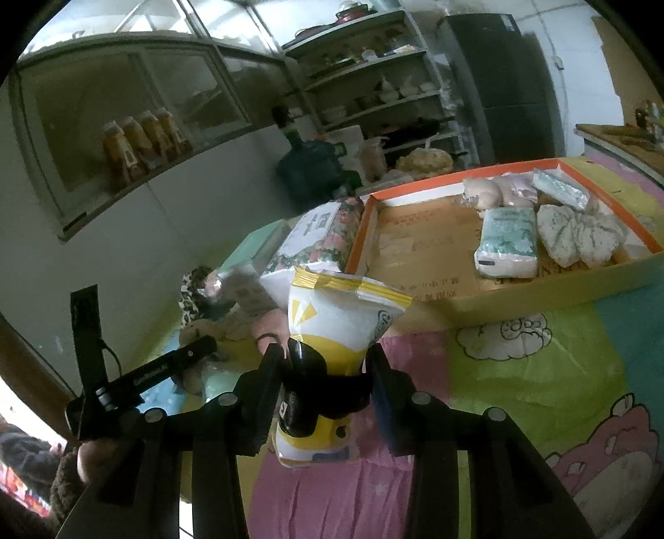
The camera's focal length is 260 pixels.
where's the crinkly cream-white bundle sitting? It's in the shallow cardboard box with the orange rim, next to a teal-and-white packet.
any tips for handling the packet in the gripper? Grip gently, don't crush or puncture it.
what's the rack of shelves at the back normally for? It's for storing things like dishes and kitchen items.
Estimate depth: the yellow-and-white packet located at (336,332). about 3.9 inches
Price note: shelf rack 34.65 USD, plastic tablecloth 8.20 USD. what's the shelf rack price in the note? The shelf rack is listed at 34.65 USD.
Measure the yellow-and-white packet located at (336,332) to pixel (449,215), straight line. about 9.6 inches
